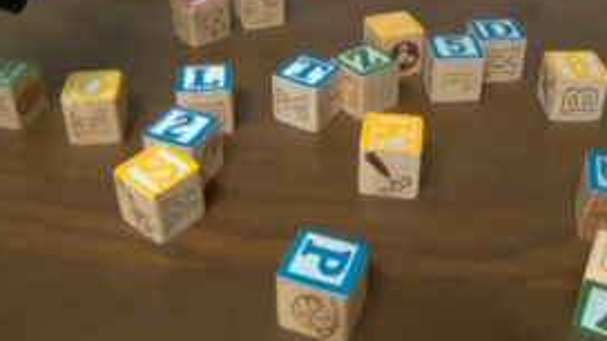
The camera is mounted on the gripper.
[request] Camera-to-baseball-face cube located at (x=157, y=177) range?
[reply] About 13.1 inches
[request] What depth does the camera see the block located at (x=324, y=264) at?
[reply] About 11.2 inches
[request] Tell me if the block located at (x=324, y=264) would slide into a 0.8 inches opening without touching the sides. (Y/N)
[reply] N
